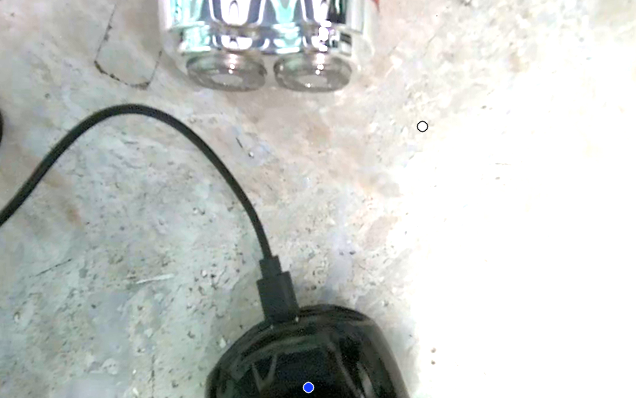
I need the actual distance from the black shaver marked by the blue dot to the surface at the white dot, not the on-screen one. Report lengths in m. 0.080
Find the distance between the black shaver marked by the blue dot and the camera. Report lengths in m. 0.092
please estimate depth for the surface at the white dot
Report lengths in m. 0.126
